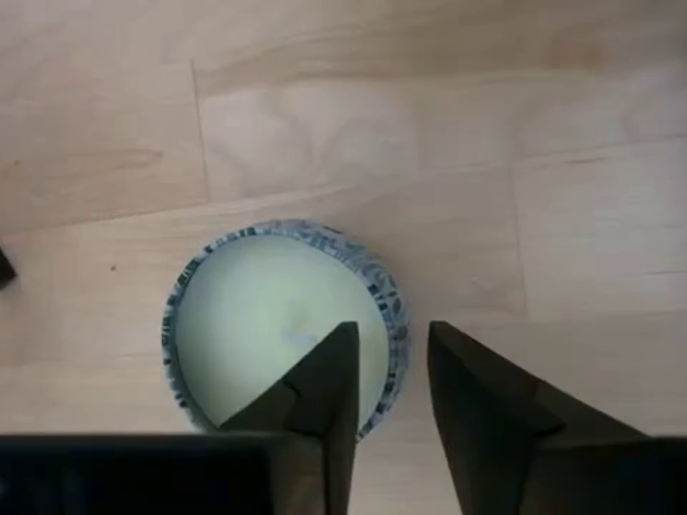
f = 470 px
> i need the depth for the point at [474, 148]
About 138 millimetres
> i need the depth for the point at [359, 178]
About 145 millimetres
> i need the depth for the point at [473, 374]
About 76 millimetres
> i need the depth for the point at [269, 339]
About 134 millimetres
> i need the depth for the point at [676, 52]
About 126 millimetres
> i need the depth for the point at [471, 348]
About 89 millimetres
